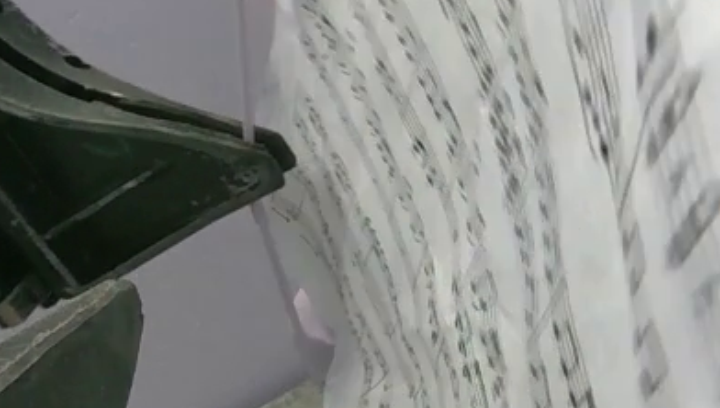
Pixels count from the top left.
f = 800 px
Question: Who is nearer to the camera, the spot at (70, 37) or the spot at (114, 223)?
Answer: The spot at (70, 37) and the spot at (114, 223) differ in depth, and the closer of them is the spot at (114, 223).

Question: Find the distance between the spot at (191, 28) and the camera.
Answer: From the look of it, the spot at (191, 28) is 68.8 centimeters from the camera.

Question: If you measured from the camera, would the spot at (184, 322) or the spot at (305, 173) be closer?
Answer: The nearer to the camera, of the spot at (184, 322) and the spot at (305, 173), is the spot at (305, 173).

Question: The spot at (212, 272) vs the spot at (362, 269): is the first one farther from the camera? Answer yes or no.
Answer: Yes

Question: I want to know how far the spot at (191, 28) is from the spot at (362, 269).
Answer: The straight-line distance between the spot at (191, 28) and the spot at (362, 269) is 51.4 centimeters.

